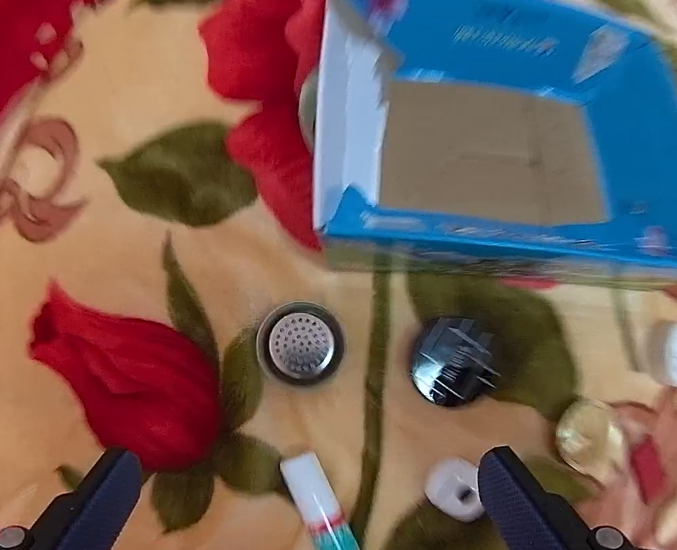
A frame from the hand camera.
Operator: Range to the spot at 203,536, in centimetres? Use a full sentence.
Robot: The distance between the lens and the spot at 203,536 is 29.8 cm.
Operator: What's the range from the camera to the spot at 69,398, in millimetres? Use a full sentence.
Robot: The spot at 69,398 appears at a camera distance of 330 mm.
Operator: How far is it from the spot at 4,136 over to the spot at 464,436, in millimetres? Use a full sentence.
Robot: The spot at 4,136 and the spot at 464,436 sit about 613 mm from each other.
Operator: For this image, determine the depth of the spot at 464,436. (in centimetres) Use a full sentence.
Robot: The camera is separated from the spot at 464,436 by 31.8 cm.
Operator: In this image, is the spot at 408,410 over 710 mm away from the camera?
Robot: Nope.
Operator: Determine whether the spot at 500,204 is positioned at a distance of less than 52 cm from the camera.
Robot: Yep.
